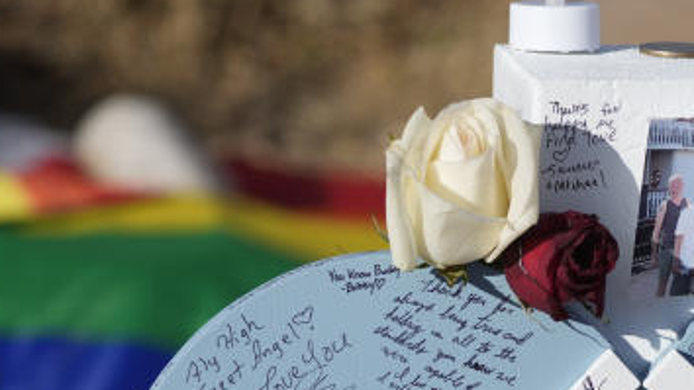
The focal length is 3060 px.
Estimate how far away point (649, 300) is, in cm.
124.3
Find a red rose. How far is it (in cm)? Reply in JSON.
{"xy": [561, 263], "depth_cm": 117.2}
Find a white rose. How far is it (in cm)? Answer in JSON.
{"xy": [461, 185], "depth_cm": 115.8}
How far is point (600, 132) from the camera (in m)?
1.216
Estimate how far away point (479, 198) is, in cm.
115.9
